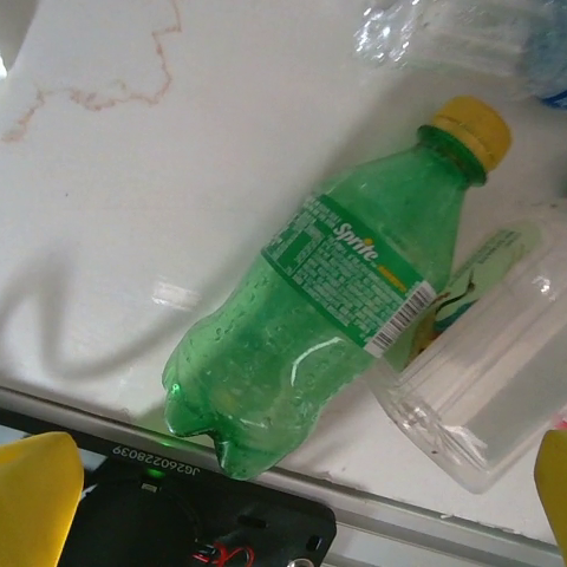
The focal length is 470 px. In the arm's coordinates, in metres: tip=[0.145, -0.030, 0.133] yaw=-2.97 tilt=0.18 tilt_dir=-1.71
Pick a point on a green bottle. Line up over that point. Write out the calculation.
Green bottle: pixel (360, 260)
Spot straight below the gripper: (295, 335)
Error right in the picture ≈ 0.022 m
Error up in the picture ≈ 0.025 m
Picture right, in the arm's axes = (cos(yaw), sin(yaw)) = (cos(-2.97), sin(-2.97)) = (-0.985, -0.171)
Picture up, in the arm's axes = (-sin(yaw), cos(yaw)) = (0.171, -0.985)
Move = error right × picture right + error up × picture up = 0.022 × (-0.985, -0.171) + 0.025 × (0.171, -0.985) = (-0.017, -0.028) m
Goal = tip + move = (0.145, -0.030) + (-0.017, -0.028) = (0.128, -0.058) m
Length of the move = √((-0.017)² + (-0.028)²) = 0.033 m
Already lined up (within 0.02 m)? 0.033 ≥ 0.02, so no
